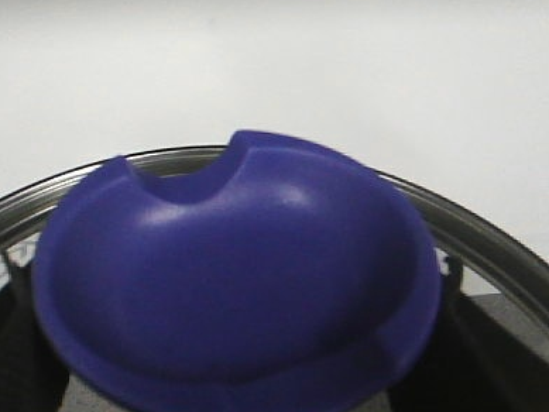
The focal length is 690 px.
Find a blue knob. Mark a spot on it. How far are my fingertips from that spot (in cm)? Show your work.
Where the fingertips would meet: pixel (232, 301), depth ≈ 11.6 cm
Blue knob: pixel (249, 294), depth ≈ 10.6 cm
Forward = object depth - fingertip depth = 10.6 - 11.6 = -1.0 cm
Right of the fingertips ≈ 0.3 cm
Down from the fingertips ≈ -0.4 cm
Distance = √(forward² + right² + down²) = √((-1.0)² + 0.3² + (-0.4)²) = 1.1 cm
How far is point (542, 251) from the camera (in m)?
0.53
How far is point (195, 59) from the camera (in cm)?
40.5
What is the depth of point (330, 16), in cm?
40.8
